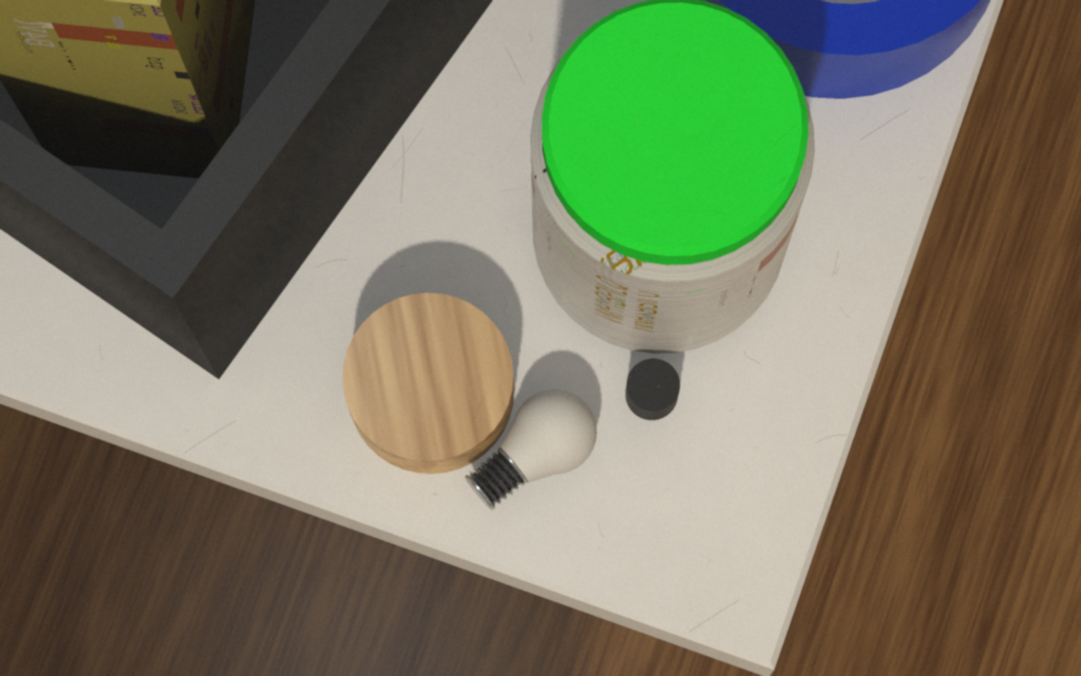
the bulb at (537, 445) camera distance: 93.3 centimetres.
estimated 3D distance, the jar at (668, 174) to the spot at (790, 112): 3.7 centimetres.
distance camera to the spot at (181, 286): 84.4 centimetres.
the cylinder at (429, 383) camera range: 93.4 centimetres.
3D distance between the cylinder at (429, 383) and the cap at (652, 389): 6.8 centimetres.
